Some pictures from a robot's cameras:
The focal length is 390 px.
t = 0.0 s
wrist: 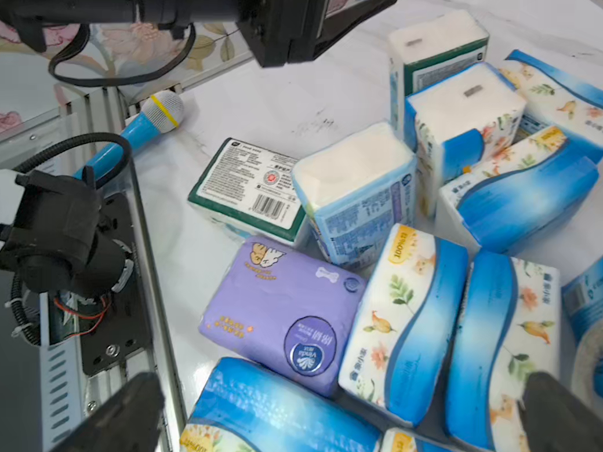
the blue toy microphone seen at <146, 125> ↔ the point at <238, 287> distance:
28.4 cm
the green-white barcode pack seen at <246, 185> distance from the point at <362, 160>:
15.5 cm
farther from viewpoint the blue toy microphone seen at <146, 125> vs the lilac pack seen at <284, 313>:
The blue toy microphone
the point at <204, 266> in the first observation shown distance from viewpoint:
47.0 cm
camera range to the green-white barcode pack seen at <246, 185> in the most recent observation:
43.3 cm
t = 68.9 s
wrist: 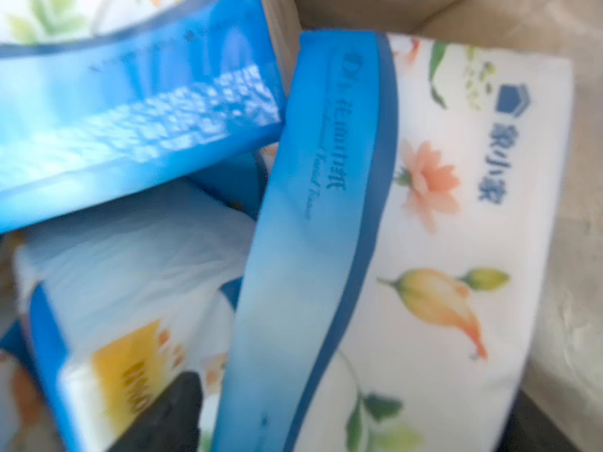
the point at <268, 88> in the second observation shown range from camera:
9.5 cm
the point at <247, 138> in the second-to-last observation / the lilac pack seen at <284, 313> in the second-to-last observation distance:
26.1 cm
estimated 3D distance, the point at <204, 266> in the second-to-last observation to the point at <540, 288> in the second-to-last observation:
34.5 cm
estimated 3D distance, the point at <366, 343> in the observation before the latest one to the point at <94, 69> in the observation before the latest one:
58.3 cm
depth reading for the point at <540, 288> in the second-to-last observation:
29.3 cm
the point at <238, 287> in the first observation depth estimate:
38.6 cm
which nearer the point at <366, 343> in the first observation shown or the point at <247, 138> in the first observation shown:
The point at <366, 343> in the first observation shown
